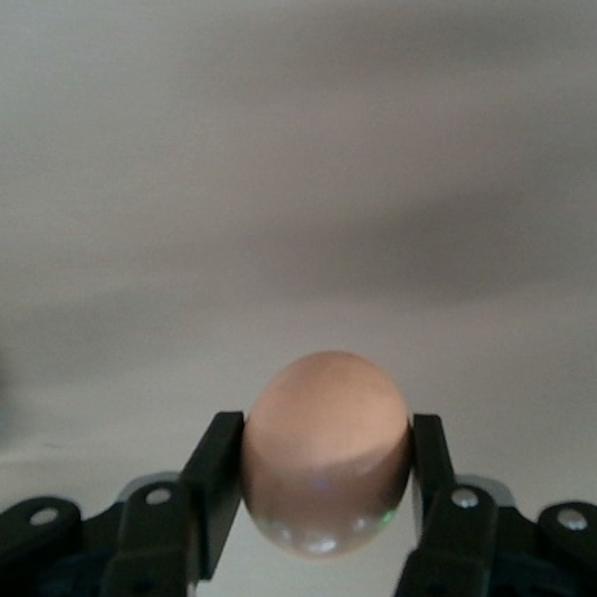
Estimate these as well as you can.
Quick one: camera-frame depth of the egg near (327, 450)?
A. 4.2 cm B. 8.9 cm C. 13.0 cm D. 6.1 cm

C.

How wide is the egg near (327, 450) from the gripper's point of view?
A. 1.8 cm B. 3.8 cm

B.

